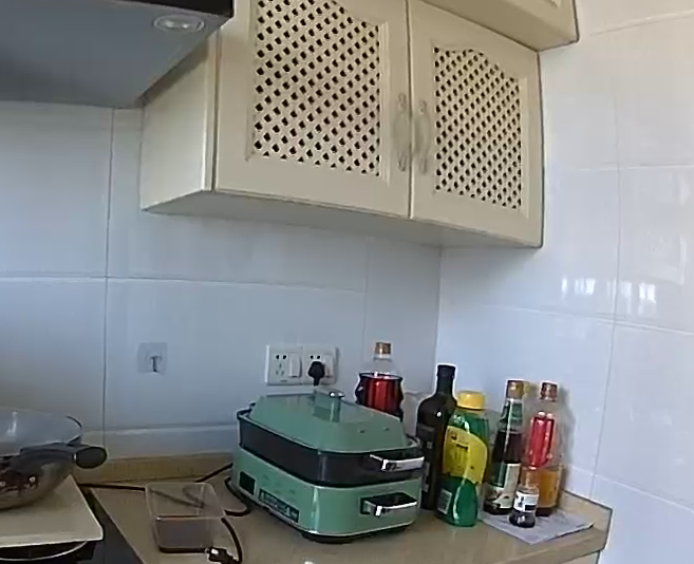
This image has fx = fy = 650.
Looking at the surface at (451,277) and the surface at (242,367), what sits nearer the lens is the surface at (242,367).
The estimated depth of the surface at (503,129) from the camera is 1.29 m.
From where the picture was taken, the surface at (494,217) is about 1.27 m away.
The distance from the camera to the surface at (176,382) is 1.23 m.
The depth of the surface at (396,549) is 0.96 m.
The surface at (496,510) appears at a camera distance of 1.17 m.
